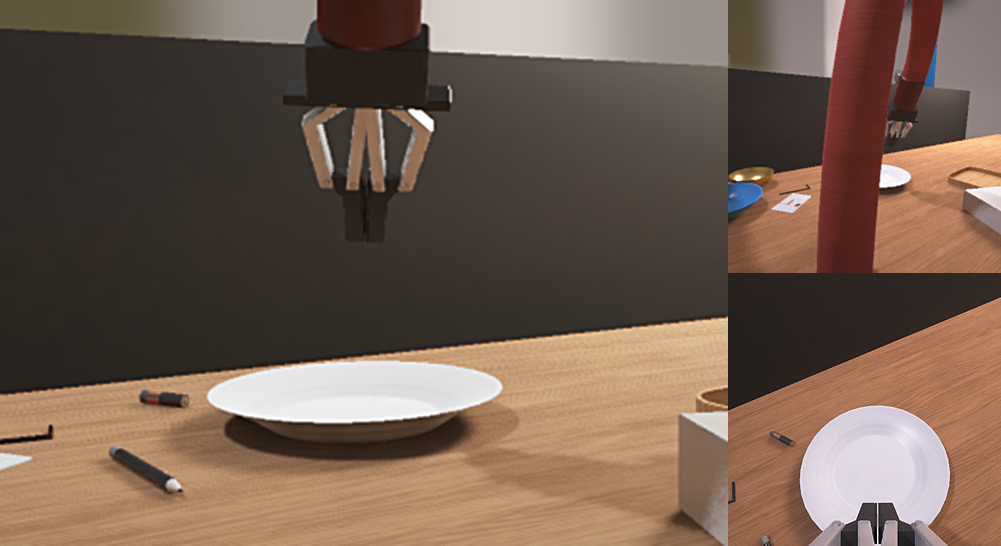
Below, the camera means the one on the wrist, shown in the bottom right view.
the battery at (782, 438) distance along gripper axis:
178 millimetres
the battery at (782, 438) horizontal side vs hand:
Left
